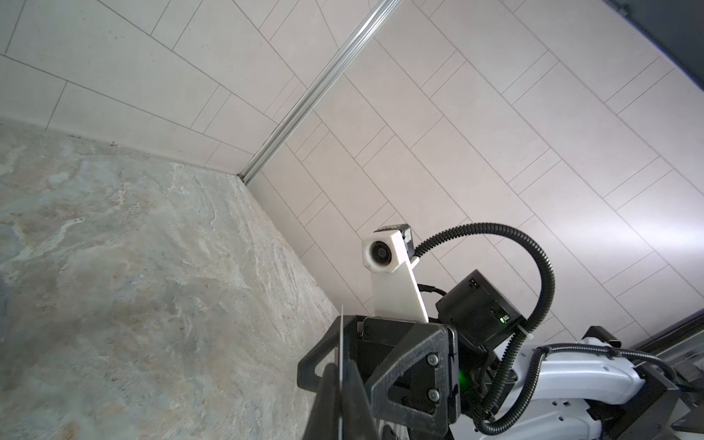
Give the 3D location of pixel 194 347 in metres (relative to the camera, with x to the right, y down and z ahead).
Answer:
(-0.199, 0.145, 0.338)

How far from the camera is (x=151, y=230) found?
0.407 m

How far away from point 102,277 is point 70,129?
0.296 m

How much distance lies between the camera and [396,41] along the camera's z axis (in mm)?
690

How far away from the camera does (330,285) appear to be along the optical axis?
79.0 cm

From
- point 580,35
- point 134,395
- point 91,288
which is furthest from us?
point 580,35

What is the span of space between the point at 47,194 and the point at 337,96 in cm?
66.1

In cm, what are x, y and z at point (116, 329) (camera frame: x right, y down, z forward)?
(-25.8, 10.2, 28.4)

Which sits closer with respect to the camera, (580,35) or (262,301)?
(262,301)

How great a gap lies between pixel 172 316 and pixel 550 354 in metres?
0.498

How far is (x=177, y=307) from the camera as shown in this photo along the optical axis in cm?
35.6

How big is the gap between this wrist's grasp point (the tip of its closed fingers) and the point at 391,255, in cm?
12.7

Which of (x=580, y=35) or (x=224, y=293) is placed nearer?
(x=224, y=293)

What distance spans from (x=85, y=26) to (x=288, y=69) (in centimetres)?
38.9

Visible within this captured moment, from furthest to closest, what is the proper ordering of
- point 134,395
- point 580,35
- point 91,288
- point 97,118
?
point 580,35 → point 97,118 → point 91,288 → point 134,395

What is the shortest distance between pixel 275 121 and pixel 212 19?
309 millimetres

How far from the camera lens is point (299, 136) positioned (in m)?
0.788

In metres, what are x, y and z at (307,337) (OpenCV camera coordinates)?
(-0.069, 0.211, 0.535)

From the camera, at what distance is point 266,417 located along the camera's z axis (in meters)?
0.352

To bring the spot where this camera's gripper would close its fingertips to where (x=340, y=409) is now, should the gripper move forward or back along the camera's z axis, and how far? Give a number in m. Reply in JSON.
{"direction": "back", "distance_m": 0.024}

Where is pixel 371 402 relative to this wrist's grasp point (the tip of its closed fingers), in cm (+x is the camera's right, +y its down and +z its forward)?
(1.8, 3.4, 3.9)

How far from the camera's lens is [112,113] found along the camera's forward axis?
444mm

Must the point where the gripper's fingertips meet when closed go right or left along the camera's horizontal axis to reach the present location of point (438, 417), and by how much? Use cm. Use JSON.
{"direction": "right", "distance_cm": 6.8}

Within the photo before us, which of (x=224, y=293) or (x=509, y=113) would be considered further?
(x=509, y=113)

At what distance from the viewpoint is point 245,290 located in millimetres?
484

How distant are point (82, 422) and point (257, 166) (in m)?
0.697

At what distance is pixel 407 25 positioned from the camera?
679mm
